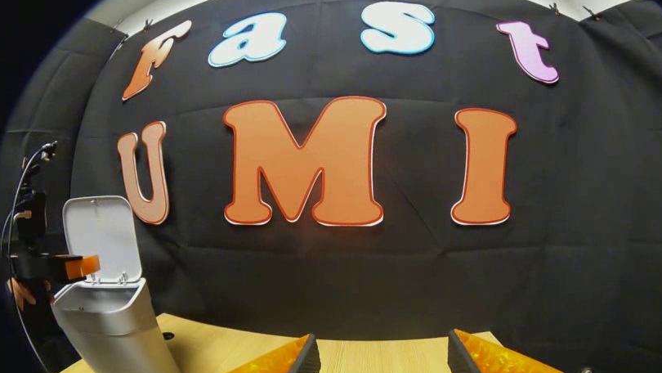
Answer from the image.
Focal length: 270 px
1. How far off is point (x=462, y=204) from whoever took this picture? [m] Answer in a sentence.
From the lens, point (x=462, y=204) is about 0.497 metres away.
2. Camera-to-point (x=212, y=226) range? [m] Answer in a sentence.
From where the picture was taken, point (x=212, y=226) is about 0.570 metres away.
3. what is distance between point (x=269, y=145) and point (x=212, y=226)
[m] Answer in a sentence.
The estimated distance from point (x=212, y=226) to point (x=269, y=145) is 0.253 metres.
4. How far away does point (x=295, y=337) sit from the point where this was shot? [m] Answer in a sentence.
From where the picture was taken, point (x=295, y=337) is about 0.572 metres away.
